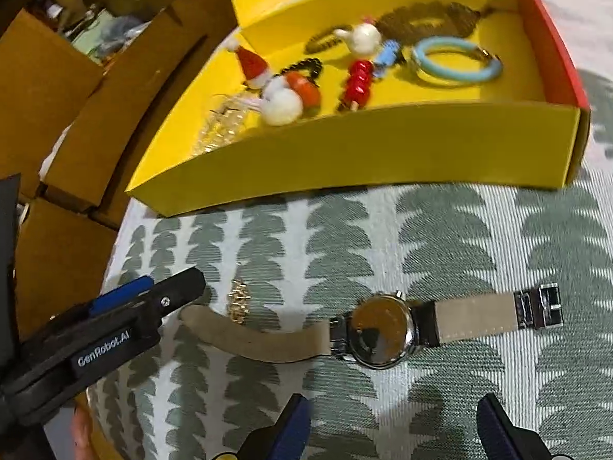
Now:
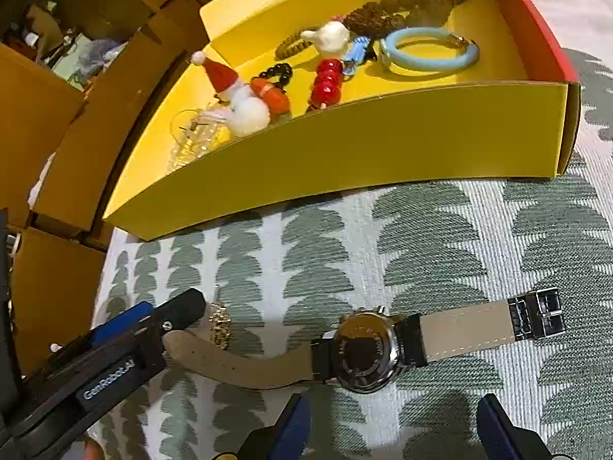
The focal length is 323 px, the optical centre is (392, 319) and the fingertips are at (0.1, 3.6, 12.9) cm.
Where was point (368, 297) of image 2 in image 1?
[387, 282]
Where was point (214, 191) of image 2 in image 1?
[241, 175]
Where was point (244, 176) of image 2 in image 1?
[277, 162]
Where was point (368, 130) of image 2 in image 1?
[402, 131]
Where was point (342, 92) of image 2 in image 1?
[373, 92]
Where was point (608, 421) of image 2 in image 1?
[597, 409]
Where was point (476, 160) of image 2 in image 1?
[493, 167]
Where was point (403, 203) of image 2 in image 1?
[424, 200]
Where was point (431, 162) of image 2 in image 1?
[452, 166]
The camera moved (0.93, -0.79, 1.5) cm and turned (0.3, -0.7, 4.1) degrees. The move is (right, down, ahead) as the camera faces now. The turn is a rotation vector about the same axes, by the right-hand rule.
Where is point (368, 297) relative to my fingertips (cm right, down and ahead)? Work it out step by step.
In image 1: (387, 282)
Lens distortion: small
Corrected for the turn = (387, 282) rotated by (-0.3, 0.7, -4.1) degrees = (388, 284)
Parallax in x = 388 − 368 = 20 px
Pixels from centre = 388 − 392 = -4 px
Depth = (focal length × move right − pixels from centre × move ahead) / parallax = (323 × 0.93 − (-4) × 1.5) / 20 = (300.39 − (-6)) / 20 = 306.39 / 20 = 15.3 cm
Right of the camera = (x − centre x) × depth / focal length = (368 − 392) × 15.3 / 323 = -1.1 cm
Down from the camera = (y − centre y) × depth / focal length = (297 − 319) × 15.3 / 323 = -1.0 cm
Offset = (right, down, depth) − fingertips = (-1.1, -1.0, 15.3) − (0.1, 3.6, 12.9) = (-1.2, -4.6, 2.4) cm
Is that point where the fingertips would close? no
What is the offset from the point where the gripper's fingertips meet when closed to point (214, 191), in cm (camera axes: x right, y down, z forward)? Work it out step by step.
In image 1: (241, 175)
Lens distortion: too large to triangulate
Depth by eye ≈ 15.8 cm
Right of the camera ≈ -10.5 cm
Down from the camera ≈ -7.5 cm
Offset = (right, down, depth) − fingertips = (-10.5, -7.5, 15.8) − (0.1, 3.6, 12.9) = (-10.6, -11.1, 2.9) cm
Is that point where the fingertips would close? no
